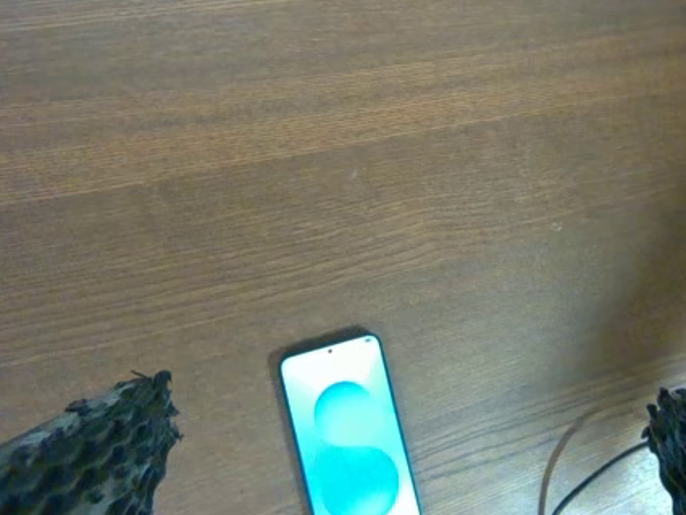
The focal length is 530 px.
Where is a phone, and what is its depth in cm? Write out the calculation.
Pixel: (351, 446)
Opposite edges: (297, 447), (399, 422)
Span in the image = sqrt((399 - 297)**2 + (447 - 422)**2) = 105 px
Physical span ~ 7.4 cm
Depth = focal length * physical span / span in the image = 530 * 7.4 / 105 = 37.4 cm
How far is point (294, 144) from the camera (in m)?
0.401
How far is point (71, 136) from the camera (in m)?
0.355
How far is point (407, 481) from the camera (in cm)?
38.4
